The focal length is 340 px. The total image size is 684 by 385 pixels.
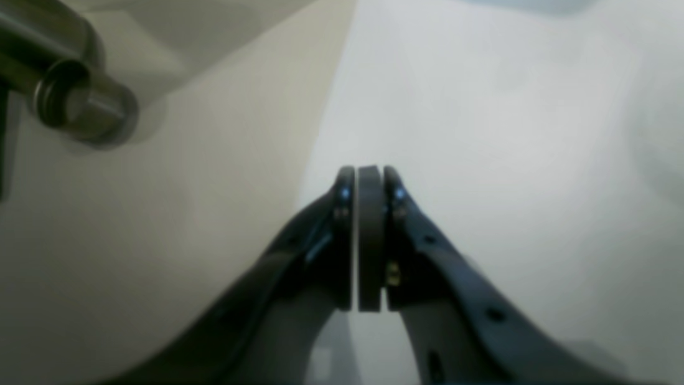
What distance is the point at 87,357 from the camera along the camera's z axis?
266mm

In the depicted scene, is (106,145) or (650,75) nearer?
(650,75)

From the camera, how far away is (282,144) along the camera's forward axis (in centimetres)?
25.0

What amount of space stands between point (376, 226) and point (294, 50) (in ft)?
0.68

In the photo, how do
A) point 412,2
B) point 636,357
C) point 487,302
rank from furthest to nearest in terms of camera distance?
1. point 412,2
2. point 636,357
3. point 487,302

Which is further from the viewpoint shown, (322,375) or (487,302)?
(322,375)

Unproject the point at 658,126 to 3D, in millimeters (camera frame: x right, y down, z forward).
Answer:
(186, -39, 186)

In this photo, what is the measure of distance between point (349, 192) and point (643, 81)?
211 millimetres

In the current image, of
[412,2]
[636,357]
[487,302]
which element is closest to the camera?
[487,302]

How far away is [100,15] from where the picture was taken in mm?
321

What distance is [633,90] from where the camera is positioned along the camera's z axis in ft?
0.63

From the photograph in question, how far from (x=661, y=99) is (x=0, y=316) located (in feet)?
1.68

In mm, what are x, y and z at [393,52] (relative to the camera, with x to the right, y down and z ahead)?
(36, -98, 239)

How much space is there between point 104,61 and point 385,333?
324 mm

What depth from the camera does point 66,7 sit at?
0.982 feet

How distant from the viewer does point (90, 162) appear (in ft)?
0.97

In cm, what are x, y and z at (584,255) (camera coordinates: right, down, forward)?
(14.1, 3.6, 18.4)

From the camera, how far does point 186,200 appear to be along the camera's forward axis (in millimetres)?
265

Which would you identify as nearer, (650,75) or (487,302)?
(487,302)

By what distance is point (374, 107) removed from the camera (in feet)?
0.78

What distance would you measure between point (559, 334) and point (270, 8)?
30.1 cm

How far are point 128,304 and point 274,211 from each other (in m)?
0.14

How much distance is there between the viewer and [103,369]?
0.26 m
